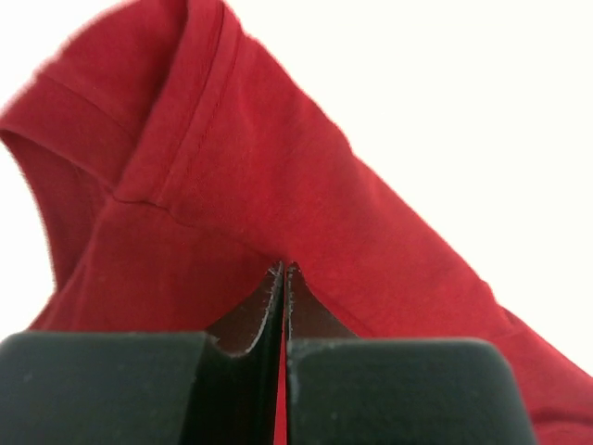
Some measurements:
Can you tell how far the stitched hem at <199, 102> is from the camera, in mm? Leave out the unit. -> 128
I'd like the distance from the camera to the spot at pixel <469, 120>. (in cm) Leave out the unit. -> 17.2
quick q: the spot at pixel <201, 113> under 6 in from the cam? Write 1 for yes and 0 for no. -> 1
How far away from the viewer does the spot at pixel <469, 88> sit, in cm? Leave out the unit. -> 16.7
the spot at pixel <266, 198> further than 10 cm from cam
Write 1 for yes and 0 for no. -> 1
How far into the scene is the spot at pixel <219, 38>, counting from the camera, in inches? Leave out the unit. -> 4.9
